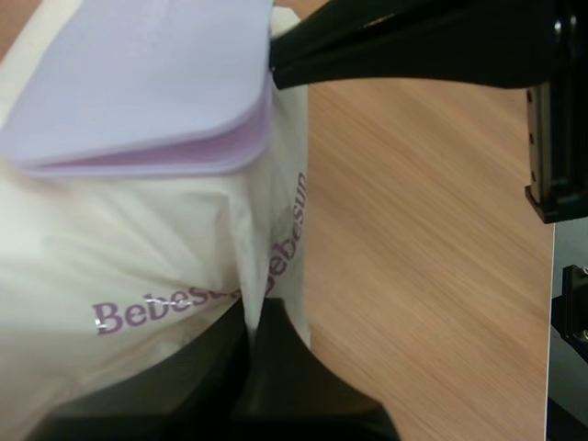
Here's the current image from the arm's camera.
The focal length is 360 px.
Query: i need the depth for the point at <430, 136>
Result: 316 mm
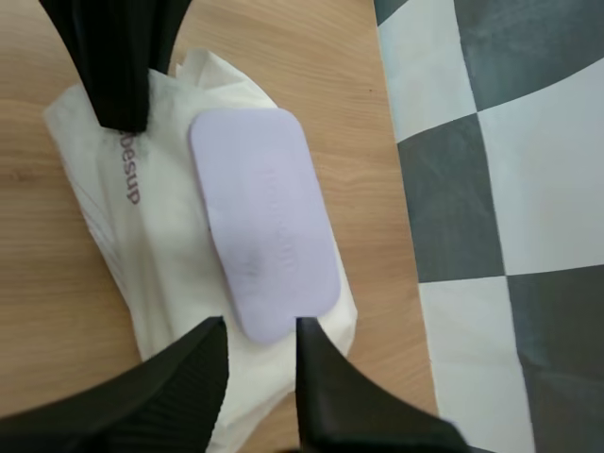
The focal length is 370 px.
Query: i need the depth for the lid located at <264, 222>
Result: 193 mm
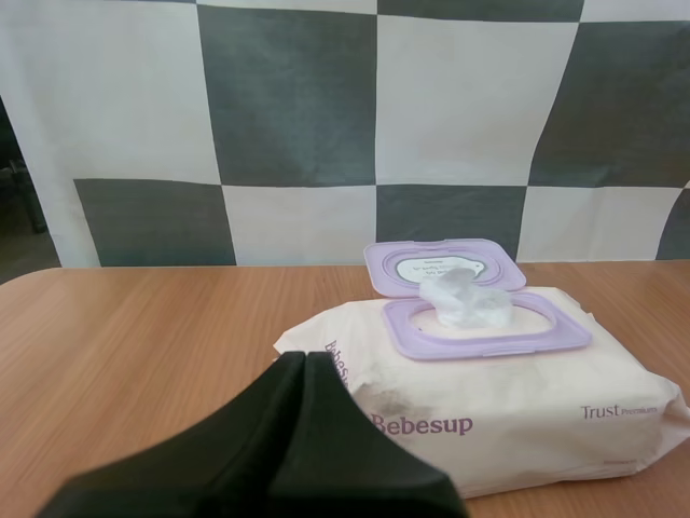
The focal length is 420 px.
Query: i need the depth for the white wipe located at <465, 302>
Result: 246 mm
